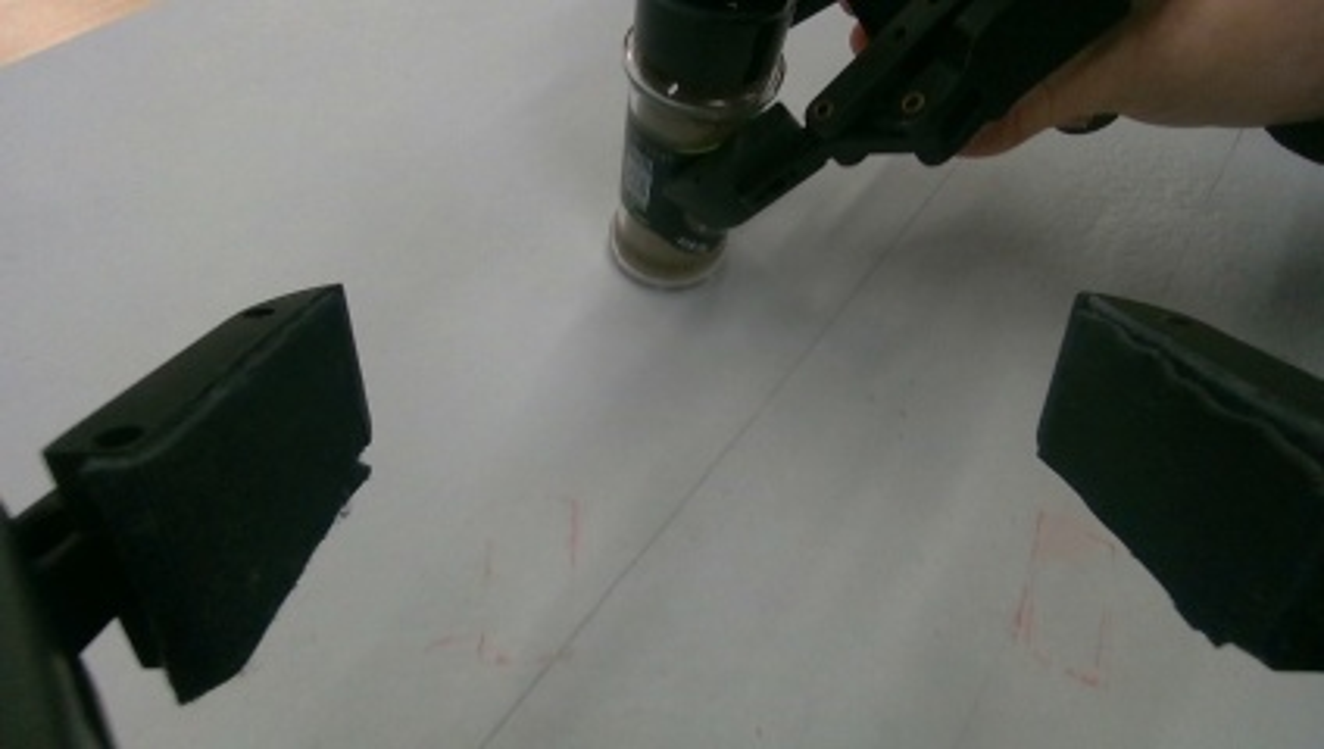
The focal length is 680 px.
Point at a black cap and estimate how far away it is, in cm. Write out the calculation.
Position in the image: (704, 39)
Edge pixels: (635, 48), (779, 48)
Size in the image = 779 − 635 = 144 px
True size ≈ 3.4 cm
Depth = focal length × true size ÷ size in the image = 680 × 3.4 ÷ 144 = 16.1 cm
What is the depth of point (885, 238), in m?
0.253
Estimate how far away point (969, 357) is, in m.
0.229
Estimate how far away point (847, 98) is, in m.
0.159
